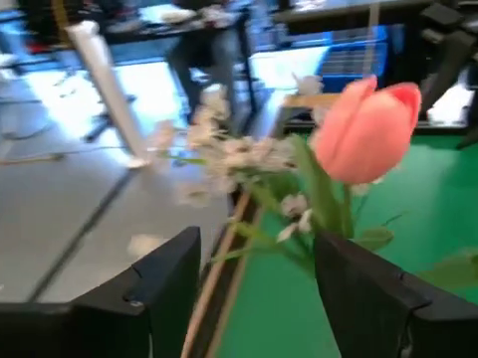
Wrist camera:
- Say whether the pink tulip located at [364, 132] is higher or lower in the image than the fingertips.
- The pink tulip located at [364, 132] is higher in the image.
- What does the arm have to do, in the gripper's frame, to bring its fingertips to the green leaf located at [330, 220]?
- Move the gripper 47 millimeters right, 28 millimeters down and 70 millimeters forward.
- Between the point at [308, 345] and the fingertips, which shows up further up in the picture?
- In the picture, the fingertips appear further up.
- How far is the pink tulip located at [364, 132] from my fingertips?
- approx 76 millimeters
